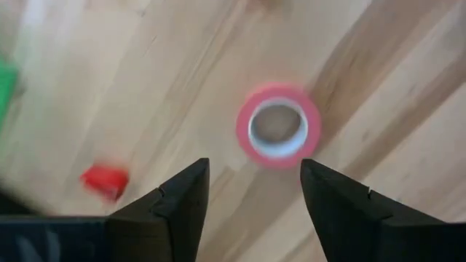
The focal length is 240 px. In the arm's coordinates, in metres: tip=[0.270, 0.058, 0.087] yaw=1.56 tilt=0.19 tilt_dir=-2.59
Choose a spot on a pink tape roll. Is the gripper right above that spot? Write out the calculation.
Pink tape roll: at (279, 126)
Spot straight below the gripper: (257, 141)
Offset right in the picture ≈ 0.017 m
Offset up in the picture ≈ 0.008 m
Picture right, in the arm's axes = (cos(yaw), sin(yaw)) = (cos(1.56), sin(1.56)) = (0.011, 1.000)
Picture up, in the arm's axes = (-sin(yaw), cos(yaw)) = (-1.000, 0.011)
Move = offset right × picture right + offset up × picture up = 0.017 × (0.011, 1.000) + 0.008 × (-1.000, 0.011) = (-0.008, 0.017) m
Goal = tip + move = (0.270, 0.058) + (-0.008, 0.017) = (0.262, 0.075) m
Distance to move = √((-0.008)² + 0.017²) = 0.019 m
Lined up (within 0.02 m)? 0.019 < 0.02, so yes
